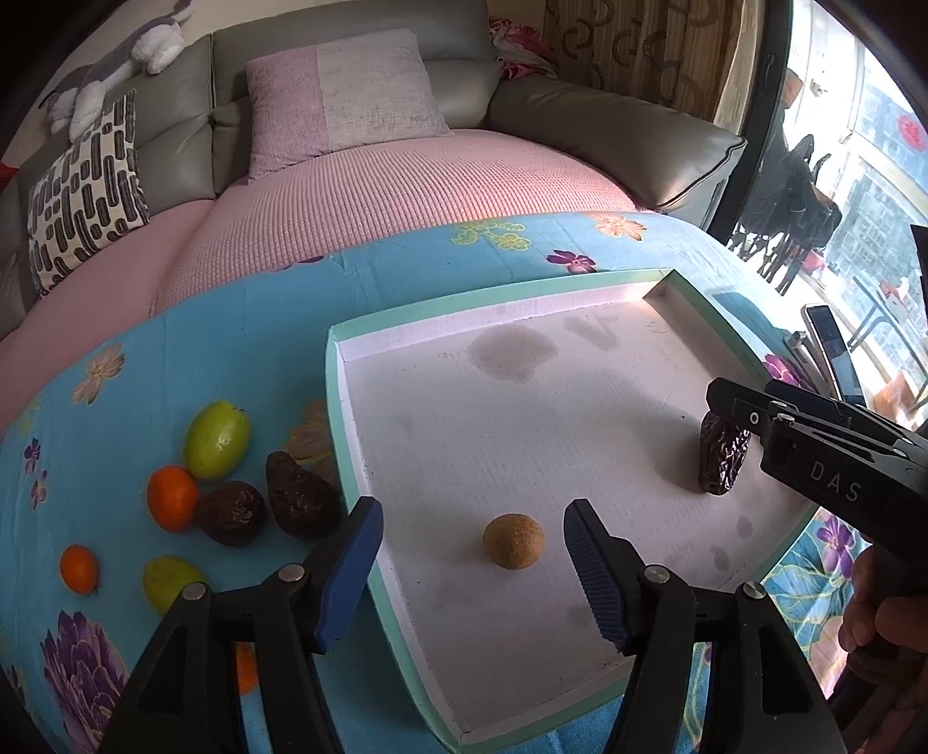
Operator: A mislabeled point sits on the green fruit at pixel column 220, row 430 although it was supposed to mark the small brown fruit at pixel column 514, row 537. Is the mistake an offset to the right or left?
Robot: left
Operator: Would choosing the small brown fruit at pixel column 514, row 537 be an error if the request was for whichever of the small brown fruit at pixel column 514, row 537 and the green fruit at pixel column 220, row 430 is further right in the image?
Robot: no
